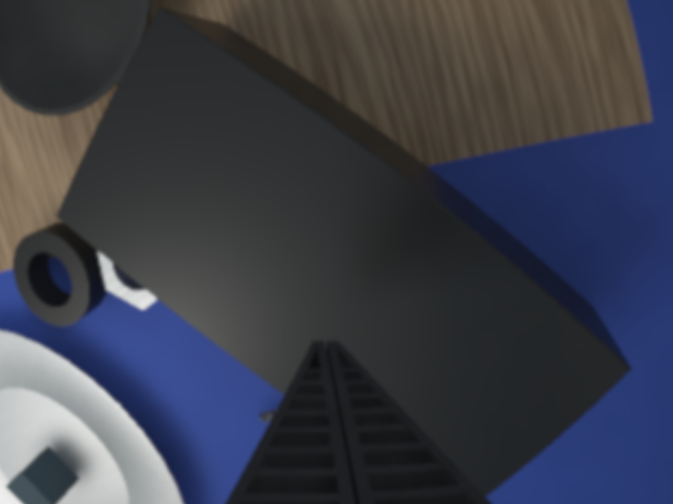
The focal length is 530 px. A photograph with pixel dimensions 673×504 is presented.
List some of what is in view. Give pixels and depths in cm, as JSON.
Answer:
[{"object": "plate", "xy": [61, 412], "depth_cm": 30.3}, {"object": "bowl", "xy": [66, 7], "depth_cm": 22.2}, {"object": "box", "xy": [332, 249], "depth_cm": 17.7}, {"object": "block", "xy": [42, 483], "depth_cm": 29.4}]

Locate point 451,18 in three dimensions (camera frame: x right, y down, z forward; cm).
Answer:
(4.9, -9.6, 20.2)

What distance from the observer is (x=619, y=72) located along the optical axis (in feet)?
0.64

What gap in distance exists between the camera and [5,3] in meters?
0.21

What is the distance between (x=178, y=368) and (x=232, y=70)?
176mm

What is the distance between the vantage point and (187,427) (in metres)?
0.29

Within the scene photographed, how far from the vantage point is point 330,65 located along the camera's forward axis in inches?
8.53

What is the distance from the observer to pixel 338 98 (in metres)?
0.22

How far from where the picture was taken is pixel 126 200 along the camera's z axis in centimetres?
18.5

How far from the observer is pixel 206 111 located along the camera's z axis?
0.557ft

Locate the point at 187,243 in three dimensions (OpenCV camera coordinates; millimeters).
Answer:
(-53, -3, 185)

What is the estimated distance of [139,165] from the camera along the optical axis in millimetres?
180
